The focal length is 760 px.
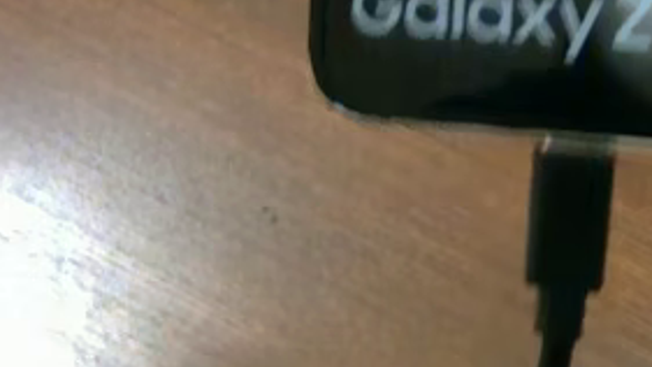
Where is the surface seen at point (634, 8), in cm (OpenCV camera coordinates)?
(3.6, -2.1, 8.4)

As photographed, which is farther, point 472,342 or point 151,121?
point 151,121

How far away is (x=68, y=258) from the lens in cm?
35.6

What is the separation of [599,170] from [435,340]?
0.20 m

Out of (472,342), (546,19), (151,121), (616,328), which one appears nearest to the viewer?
(546,19)

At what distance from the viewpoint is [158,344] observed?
13.31 inches

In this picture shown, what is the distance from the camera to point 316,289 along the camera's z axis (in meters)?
0.31

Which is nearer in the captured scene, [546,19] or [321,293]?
[546,19]

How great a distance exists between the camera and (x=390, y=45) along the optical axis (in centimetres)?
9.4

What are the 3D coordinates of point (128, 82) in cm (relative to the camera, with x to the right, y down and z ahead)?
(-8.2, -4.4, 34.5)

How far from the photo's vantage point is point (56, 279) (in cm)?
35.8

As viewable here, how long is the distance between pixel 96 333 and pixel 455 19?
0.967 feet

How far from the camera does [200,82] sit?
0.33 m

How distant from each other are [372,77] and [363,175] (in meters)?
0.21

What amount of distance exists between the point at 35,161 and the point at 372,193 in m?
0.16

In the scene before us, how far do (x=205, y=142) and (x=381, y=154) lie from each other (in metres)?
0.08

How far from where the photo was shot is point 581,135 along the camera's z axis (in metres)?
0.09

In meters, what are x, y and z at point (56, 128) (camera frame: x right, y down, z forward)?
(-0.116, -0.024, 0.359)

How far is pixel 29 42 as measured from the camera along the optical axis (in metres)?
0.36

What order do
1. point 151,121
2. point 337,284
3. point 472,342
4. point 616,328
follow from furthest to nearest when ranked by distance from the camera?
point 151,121
point 337,284
point 472,342
point 616,328

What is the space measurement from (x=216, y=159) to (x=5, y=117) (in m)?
0.11

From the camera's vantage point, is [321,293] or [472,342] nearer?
[472,342]

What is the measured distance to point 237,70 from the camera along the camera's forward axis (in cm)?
32.5
